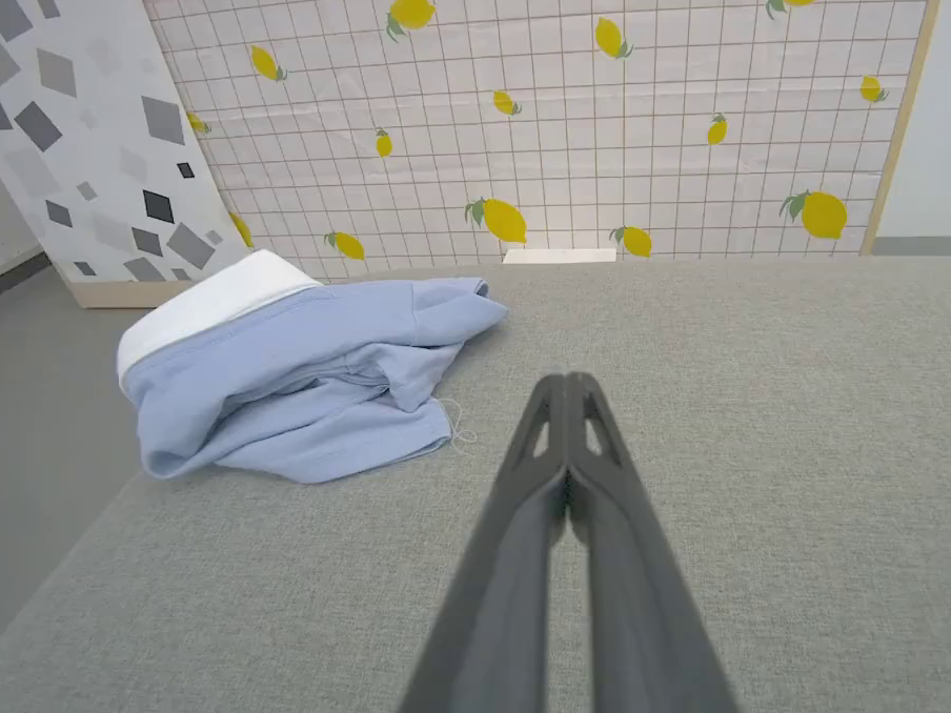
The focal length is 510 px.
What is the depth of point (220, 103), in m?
0.921
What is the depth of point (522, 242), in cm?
102.5
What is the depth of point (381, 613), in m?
0.231
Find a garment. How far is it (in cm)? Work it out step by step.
Position in the image: (288, 394)
Edge pixels: (297, 290), (349, 473)
Apparent span = sqrt((349 - 297)^2 + (473 - 290)^2) = 190 px
True span: about 11.8 cm
Depth = focal length * true span / apparent span = 510 * 11.8 / 190 = 31.7 cm
